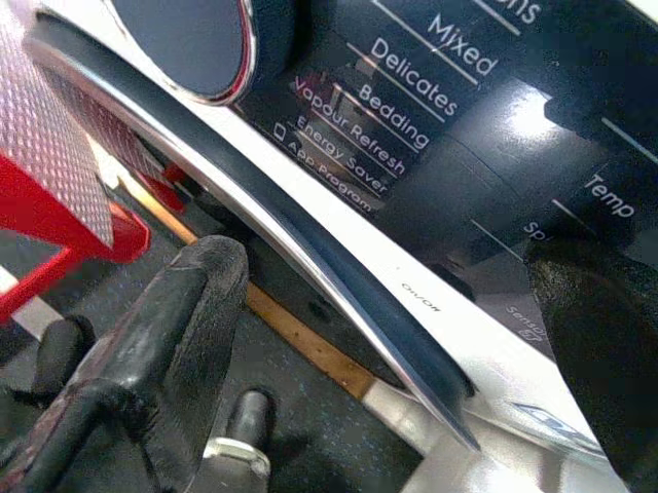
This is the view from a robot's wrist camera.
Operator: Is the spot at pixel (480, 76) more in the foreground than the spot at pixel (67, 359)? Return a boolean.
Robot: True
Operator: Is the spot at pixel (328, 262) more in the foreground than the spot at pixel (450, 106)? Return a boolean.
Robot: False
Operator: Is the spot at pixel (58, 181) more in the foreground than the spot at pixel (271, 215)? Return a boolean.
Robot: False
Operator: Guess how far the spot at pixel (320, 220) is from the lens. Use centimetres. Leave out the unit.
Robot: 16.0
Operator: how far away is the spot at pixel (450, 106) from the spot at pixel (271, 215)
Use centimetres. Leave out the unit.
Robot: 8.9
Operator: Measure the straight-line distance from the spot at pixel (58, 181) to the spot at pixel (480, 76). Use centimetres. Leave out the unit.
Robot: 30.0
